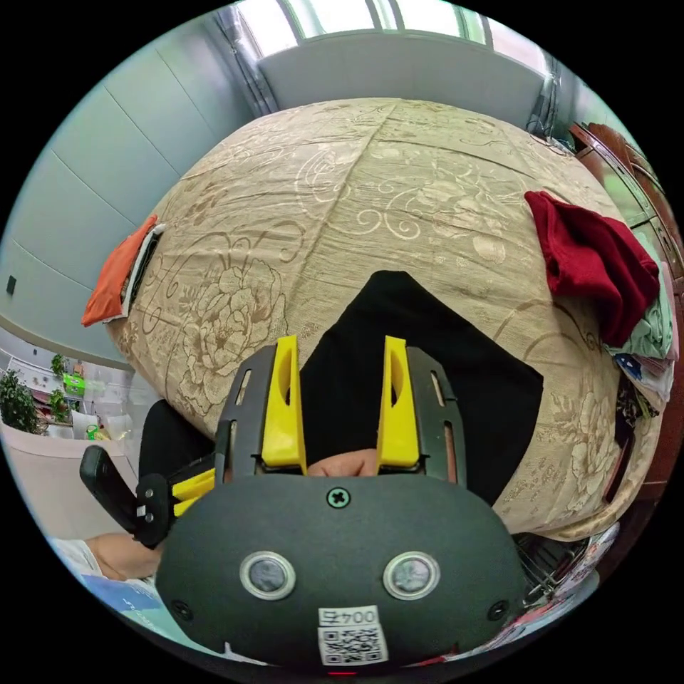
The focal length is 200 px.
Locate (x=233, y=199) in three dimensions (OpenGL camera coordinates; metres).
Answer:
(-0.425, 0.568, -0.562)

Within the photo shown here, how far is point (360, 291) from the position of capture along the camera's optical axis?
0.39 metres

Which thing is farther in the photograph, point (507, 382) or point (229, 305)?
point (229, 305)

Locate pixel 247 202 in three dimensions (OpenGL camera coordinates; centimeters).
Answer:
(-34.0, 51.1, -53.6)

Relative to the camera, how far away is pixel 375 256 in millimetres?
406

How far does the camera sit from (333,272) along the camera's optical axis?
410mm

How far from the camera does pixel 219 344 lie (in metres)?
0.41

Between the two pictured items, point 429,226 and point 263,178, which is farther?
point 263,178

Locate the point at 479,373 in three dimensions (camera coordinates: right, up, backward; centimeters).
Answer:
(23.0, -4.1, -29.5)

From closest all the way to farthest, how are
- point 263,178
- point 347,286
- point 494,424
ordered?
point 494,424
point 347,286
point 263,178

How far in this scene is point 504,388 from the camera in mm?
274

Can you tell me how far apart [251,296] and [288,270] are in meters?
0.11

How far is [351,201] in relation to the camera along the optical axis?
455 mm

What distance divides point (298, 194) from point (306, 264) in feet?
0.99

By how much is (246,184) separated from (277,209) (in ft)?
1.01

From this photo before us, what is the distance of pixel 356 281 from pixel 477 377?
29.5 centimetres

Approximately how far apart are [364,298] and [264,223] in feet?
1.33

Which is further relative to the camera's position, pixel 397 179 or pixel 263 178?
pixel 263 178

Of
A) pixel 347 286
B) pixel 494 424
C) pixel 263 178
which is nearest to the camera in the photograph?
pixel 494 424

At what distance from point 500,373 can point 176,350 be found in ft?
2.44

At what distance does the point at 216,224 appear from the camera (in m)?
0.54

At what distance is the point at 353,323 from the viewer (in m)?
0.36

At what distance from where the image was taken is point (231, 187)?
1.945 ft
